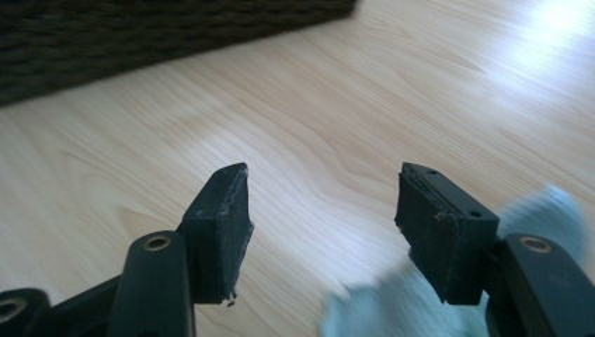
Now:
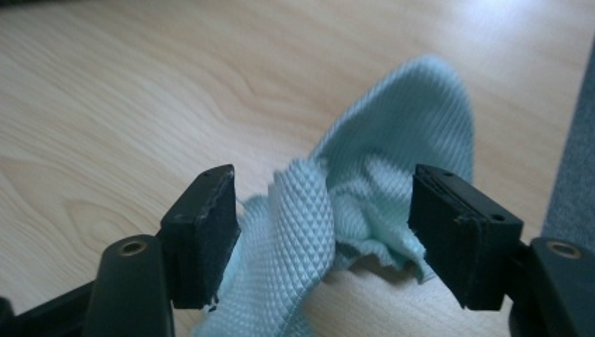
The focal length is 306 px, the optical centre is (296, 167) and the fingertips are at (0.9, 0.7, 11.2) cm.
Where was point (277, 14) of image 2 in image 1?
[366, 92]
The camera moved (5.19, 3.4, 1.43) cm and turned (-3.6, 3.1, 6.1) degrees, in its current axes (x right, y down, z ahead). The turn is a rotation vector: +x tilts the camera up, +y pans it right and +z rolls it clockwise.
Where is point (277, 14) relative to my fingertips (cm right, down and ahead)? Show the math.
Same point in image 1: (366, 92)
Lens distortion: small
Corrected for the turn = (366, 92) rotated by (3.6, -3.1, -6.1) degrees = (340, 66)
Disparity in x = 340 - 277 = 63 px
Pixels from centre = 340 - 296 = 44 px
Depth = (focal length · move right - pixels from centre · move ahead) / disparity = (306 · 5.19 - 44 · 1.43) / 63 = (1588.14 - 62.92) / 63 = 1525.22 / 63 = 24.2 cm
Right of the camera ≈ -1.6 cm
Down from the camera ≈ -12.2 cm
From the fingertips = (right, down, depth) - fingertips = (-1.6, -12.2, 24.2) - (0.9, 0.7, 11.2) = (-2.5, -12.9, 13.0) cm
If I closed now, would that point be between the fingertips? no
